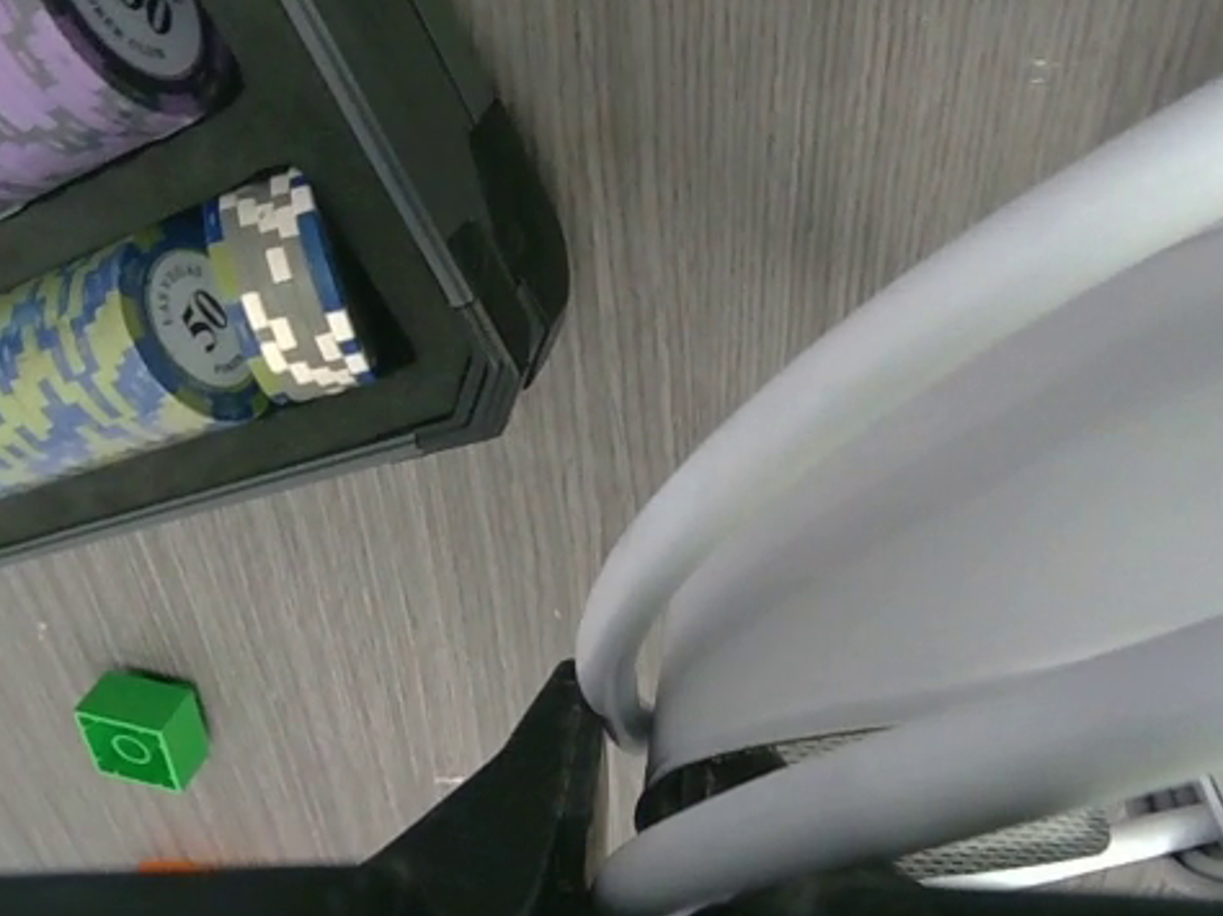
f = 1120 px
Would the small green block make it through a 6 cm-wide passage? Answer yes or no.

yes

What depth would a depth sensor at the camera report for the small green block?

35.2 cm

